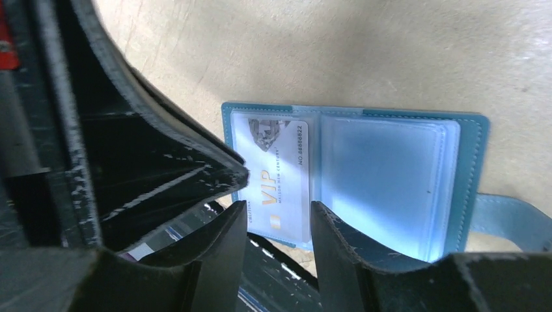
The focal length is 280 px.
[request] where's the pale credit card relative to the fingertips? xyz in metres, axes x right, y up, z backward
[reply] (-0.001, 0.018, -0.038)
